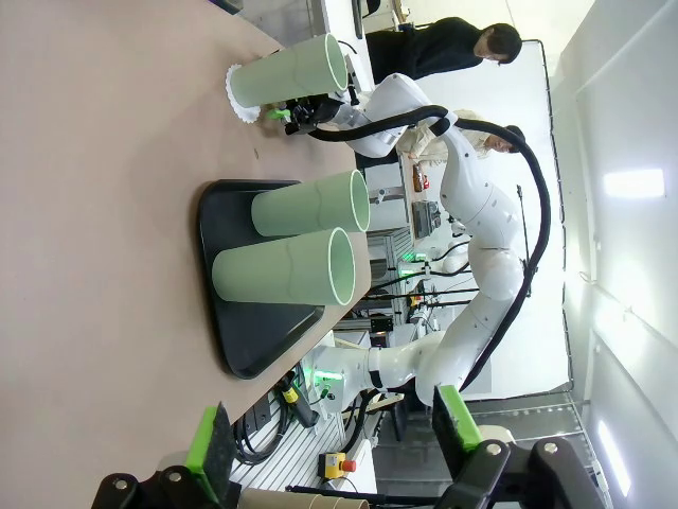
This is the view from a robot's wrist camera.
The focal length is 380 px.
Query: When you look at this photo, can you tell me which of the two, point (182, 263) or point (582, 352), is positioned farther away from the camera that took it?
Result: point (582, 352)
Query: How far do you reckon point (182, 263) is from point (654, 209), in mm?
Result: 3846 mm
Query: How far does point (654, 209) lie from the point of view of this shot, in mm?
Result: 2613 mm
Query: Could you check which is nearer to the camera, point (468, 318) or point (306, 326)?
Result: point (306, 326)
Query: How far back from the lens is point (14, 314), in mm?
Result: 205 mm
